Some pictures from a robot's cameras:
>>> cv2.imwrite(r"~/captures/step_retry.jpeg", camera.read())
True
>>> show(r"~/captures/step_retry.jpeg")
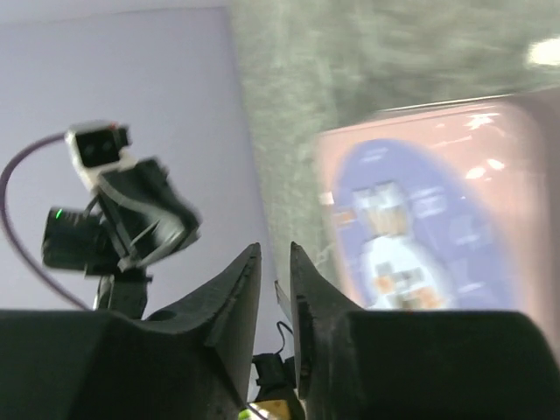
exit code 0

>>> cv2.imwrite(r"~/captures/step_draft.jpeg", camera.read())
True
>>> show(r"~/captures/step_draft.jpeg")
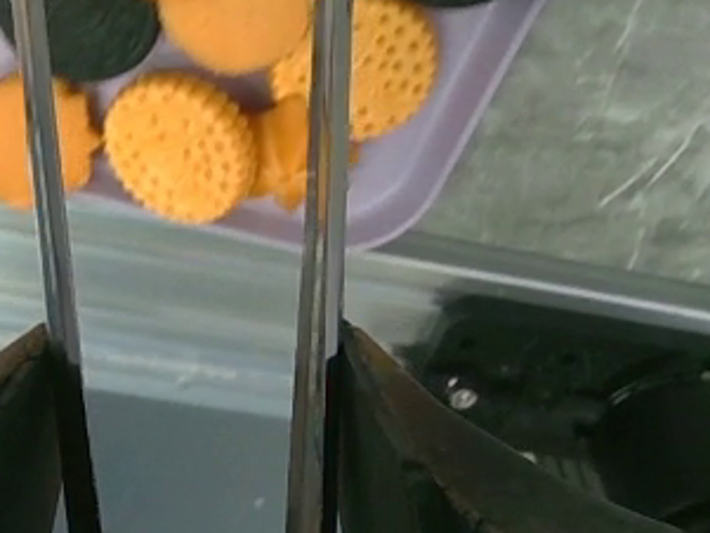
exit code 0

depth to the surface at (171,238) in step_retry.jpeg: 30.0 cm
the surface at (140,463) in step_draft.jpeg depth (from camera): 38.6 cm
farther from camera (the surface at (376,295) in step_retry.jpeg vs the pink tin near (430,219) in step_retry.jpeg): The surface at (376,295) in step_retry.jpeg
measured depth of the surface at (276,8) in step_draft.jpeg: 24.0 cm
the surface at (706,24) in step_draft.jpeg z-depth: 28.4 cm
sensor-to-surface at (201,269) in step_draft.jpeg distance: 32.3 cm
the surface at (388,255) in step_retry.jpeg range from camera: 24.3 cm
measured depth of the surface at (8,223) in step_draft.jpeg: 30.0 cm
